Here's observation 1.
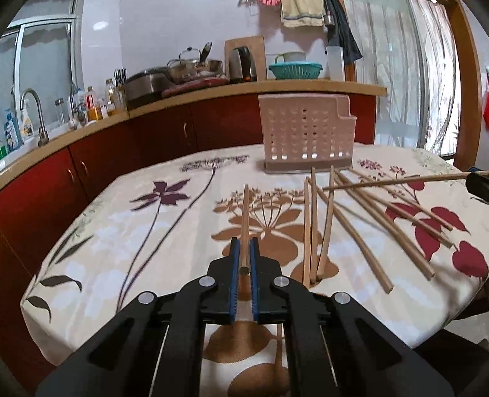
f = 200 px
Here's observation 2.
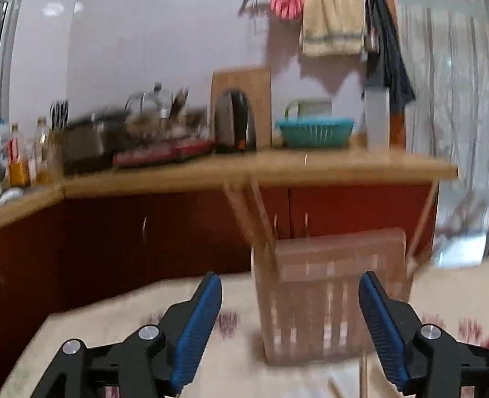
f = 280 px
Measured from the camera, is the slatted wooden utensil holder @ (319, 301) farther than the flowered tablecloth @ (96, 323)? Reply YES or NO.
NO
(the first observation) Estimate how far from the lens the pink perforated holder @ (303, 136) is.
32 cm
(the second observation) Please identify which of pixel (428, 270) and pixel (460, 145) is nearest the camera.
Pixel (428, 270)
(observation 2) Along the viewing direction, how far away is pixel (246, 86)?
111 cm
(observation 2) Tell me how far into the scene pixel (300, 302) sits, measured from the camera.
27 cm
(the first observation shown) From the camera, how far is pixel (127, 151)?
82 cm
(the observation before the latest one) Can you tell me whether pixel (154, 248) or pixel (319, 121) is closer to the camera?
Pixel (154, 248)
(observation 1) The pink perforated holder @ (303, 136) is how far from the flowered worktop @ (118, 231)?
35 cm
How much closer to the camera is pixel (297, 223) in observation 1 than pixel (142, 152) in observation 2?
61 cm
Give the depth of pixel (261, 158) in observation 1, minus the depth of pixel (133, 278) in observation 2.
-37 cm
